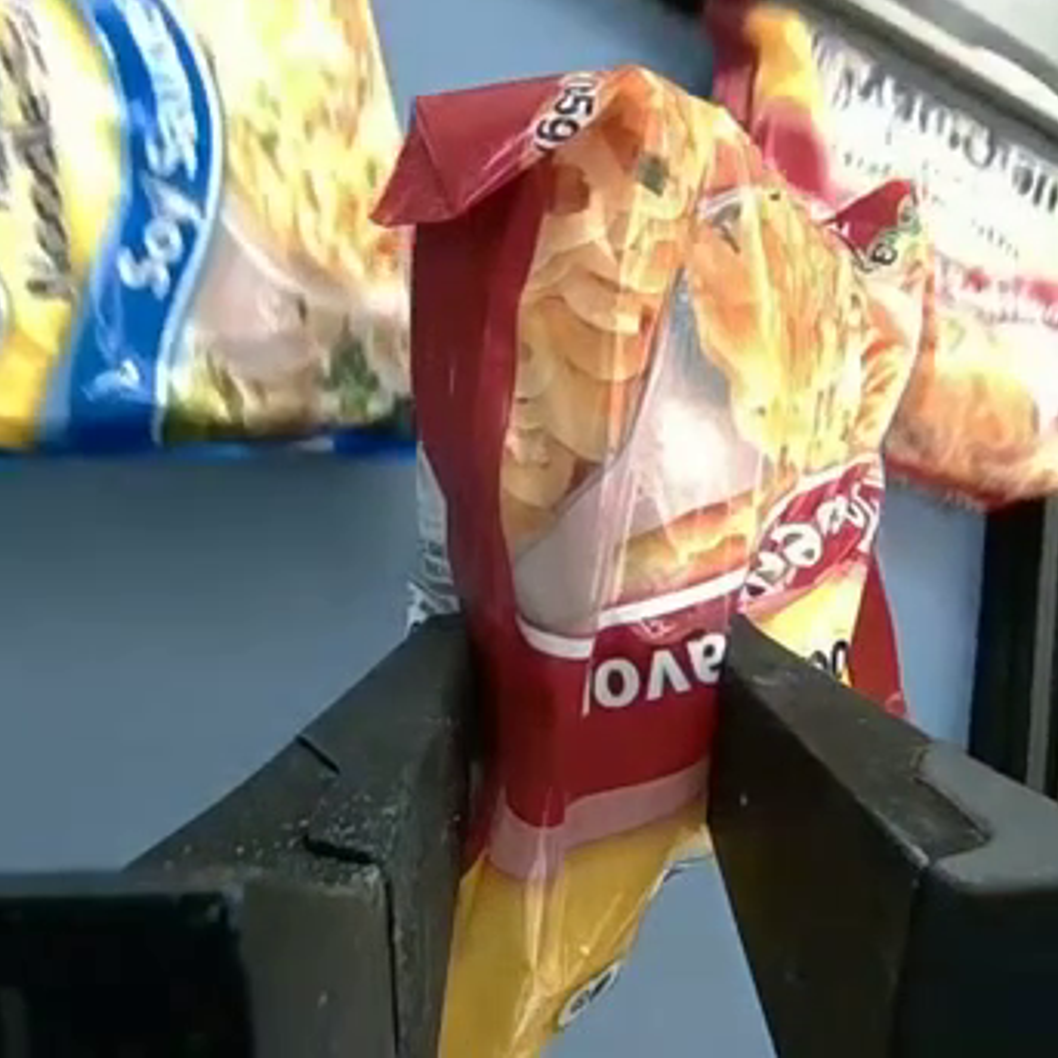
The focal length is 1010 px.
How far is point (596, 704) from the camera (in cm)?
8.8
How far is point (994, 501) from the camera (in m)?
0.278
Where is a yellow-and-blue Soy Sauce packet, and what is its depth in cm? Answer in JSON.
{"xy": [134, 300], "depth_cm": 18.2}
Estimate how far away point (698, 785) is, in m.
0.095
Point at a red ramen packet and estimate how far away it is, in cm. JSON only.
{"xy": [661, 353], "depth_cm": 8.7}
